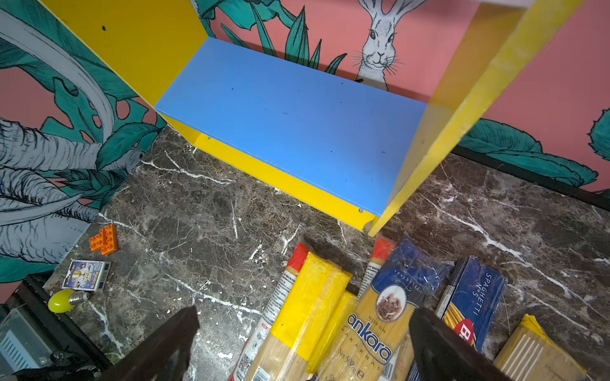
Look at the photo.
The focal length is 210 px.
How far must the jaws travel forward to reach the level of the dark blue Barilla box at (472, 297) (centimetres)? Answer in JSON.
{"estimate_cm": 17.8}
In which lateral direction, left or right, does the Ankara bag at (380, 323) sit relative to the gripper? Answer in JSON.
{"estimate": "right"}
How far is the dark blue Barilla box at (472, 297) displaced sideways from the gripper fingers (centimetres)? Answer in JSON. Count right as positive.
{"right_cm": 28.0}
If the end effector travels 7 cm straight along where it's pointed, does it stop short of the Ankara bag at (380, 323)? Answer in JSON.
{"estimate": true}
